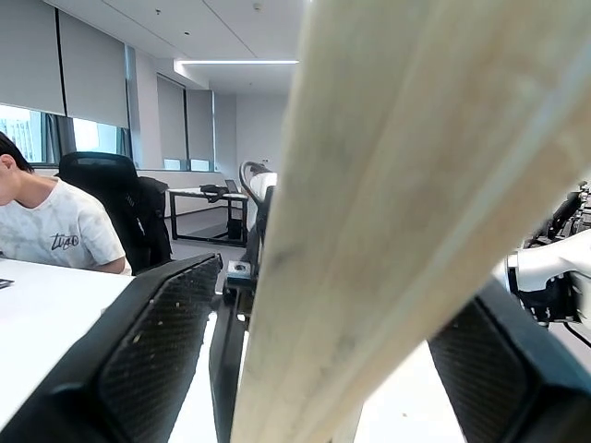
The distance from the camera to point column 155, row 281 comes out to 6.7 cm.
The estimated depth of point column 422, row 258 from the camera is 5.4 cm.
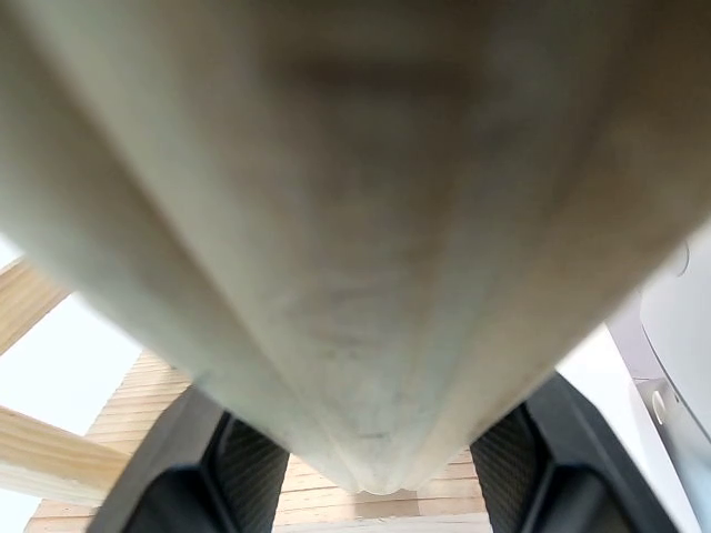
The distance from the camera to point column 154, row 62 comes out to 4.5 cm.
The estimated depth of point column 573, row 59 from the camera is 4.4 cm.
